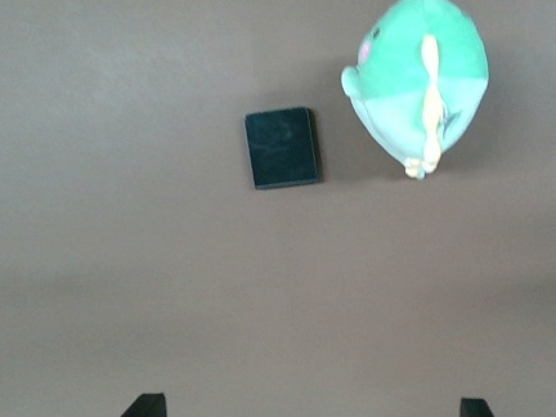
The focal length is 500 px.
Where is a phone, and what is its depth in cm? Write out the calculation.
Location: (282, 148)
Opposite edges: (278, 109), (288, 187)
Apparent span = sqrt((288 - 278)**2 + (187 - 109)**2) = 79 px
Actual span ~ 8.5 cm
Distance = focal length * actual span / apparent span = 500 * 8.5 / 79 = 53.8 cm
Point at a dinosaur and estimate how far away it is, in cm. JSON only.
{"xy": [422, 72], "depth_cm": 36.4}
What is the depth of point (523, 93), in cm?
53.9
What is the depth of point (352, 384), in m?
0.619
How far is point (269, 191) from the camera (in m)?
0.572
